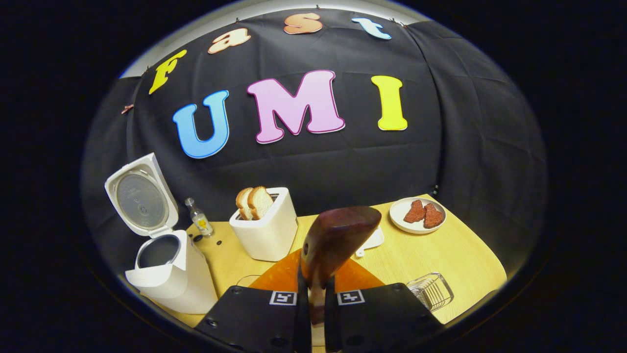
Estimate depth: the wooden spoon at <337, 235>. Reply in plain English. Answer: About 2.5 inches from the camera.
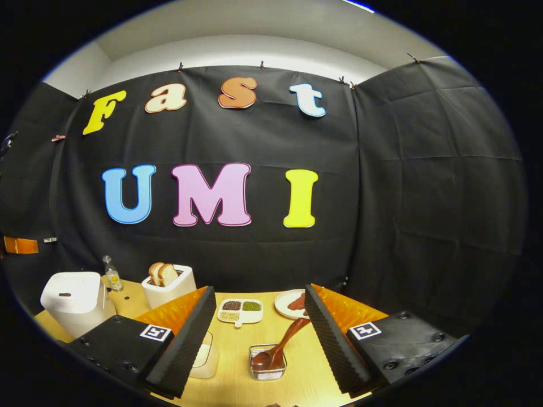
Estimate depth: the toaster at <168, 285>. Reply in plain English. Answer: About 17.0 inches from the camera.
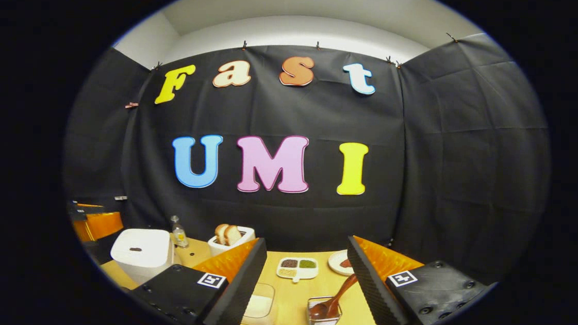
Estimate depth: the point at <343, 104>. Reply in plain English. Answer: About 32.2 inches from the camera.
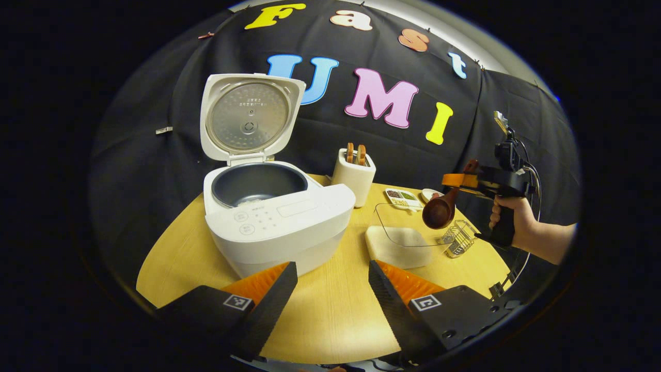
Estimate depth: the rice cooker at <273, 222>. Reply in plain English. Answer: About 7.2 inches from the camera.
